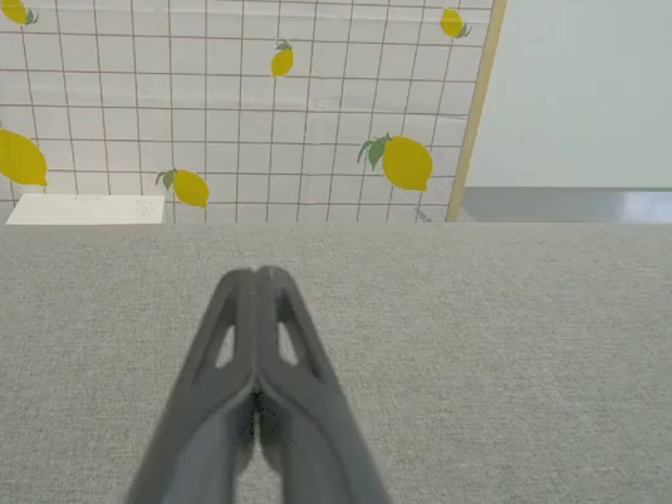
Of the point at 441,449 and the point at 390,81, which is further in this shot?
the point at 390,81

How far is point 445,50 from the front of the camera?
0.911 meters

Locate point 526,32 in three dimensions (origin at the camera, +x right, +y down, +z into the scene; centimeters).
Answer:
(31.4, -37.2, 109.9)

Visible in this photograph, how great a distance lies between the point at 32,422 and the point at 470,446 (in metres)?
0.194

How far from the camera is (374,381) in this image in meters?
0.309

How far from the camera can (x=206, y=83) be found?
0.865 meters

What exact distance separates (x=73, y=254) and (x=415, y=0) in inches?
25.67

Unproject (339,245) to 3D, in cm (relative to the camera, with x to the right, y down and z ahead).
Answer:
(0.1, -0.5, 42.9)

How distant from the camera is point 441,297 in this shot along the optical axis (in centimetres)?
38.1

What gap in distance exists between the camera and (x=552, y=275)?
418 millimetres

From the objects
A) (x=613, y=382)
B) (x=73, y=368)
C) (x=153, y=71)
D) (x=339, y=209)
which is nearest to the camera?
(x=73, y=368)

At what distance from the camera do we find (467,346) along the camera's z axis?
1.119 ft

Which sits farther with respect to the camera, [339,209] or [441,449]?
[339,209]

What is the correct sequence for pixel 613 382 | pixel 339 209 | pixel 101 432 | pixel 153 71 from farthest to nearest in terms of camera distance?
pixel 339 209 > pixel 153 71 > pixel 613 382 > pixel 101 432

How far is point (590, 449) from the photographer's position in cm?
28.8

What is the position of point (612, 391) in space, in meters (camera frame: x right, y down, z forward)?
(0.131, 0.067, 0.323)

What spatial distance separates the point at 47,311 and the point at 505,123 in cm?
100.3

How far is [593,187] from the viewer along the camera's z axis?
4.196ft

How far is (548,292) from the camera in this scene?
0.400 meters

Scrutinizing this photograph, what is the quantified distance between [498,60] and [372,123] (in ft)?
0.991

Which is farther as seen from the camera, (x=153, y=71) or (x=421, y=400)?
(x=153, y=71)

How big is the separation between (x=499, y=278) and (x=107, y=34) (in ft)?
2.130

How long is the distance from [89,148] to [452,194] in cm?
57.5
